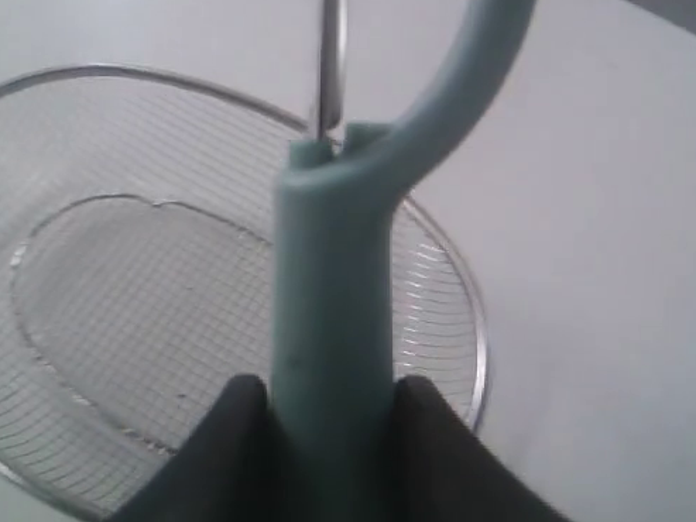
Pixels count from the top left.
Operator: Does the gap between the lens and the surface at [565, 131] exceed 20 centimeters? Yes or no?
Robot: Yes.
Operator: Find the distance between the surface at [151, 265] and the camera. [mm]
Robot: About 395 millimeters.
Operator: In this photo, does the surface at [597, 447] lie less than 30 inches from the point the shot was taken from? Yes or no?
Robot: Yes.
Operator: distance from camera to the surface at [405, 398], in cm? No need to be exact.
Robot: About 11 centimeters.
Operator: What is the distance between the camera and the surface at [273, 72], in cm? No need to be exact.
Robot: About 47 centimeters.
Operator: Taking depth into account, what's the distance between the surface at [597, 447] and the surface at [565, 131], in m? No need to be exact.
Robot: About 0.22 meters.
